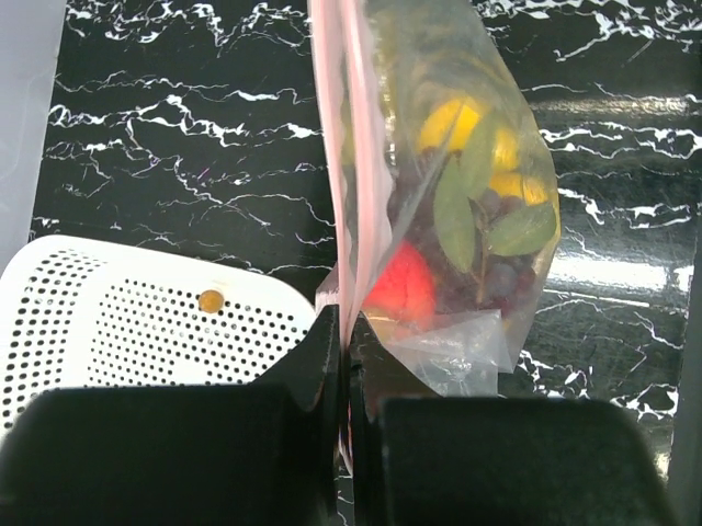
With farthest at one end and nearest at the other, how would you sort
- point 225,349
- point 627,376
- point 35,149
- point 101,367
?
point 35,149
point 101,367
point 225,349
point 627,376

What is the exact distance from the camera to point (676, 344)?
33.8cm

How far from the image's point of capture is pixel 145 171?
485 millimetres

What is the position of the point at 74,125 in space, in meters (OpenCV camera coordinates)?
(-0.341, -0.174, 0.518)

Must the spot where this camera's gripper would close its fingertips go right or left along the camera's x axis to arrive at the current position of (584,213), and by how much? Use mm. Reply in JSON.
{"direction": "right", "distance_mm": 199}

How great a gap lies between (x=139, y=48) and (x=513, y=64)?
420mm

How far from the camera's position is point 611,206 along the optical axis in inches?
14.05

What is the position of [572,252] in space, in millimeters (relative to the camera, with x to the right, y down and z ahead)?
(187, -12, 363)

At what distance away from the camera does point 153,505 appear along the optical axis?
30 mm

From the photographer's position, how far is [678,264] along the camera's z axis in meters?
0.341

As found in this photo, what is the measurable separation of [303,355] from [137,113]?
19.75 inches

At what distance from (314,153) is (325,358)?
1.198ft

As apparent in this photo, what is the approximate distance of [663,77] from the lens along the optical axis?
1.157 feet

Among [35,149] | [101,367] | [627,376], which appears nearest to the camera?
[627,376]

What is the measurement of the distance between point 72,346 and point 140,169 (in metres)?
0.216

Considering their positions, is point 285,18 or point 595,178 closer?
point 595,178

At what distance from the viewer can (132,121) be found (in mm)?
495

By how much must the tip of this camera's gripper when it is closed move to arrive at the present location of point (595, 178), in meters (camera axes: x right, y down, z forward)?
(0.208, -0.095, 0.212)

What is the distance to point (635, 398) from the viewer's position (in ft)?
1.126

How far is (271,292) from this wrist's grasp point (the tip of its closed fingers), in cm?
20.6

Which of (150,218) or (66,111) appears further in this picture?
(66,111)

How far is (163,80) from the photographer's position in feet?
1.596

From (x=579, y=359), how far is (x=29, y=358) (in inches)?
21.23

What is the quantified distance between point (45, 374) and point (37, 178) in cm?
24.5

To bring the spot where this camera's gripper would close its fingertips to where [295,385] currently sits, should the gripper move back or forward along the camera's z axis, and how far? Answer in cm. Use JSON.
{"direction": "back", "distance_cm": 6.7}

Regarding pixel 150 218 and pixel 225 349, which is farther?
pixel 150 218

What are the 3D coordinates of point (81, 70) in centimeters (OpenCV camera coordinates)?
(-33.3, -24.2, 52.0)
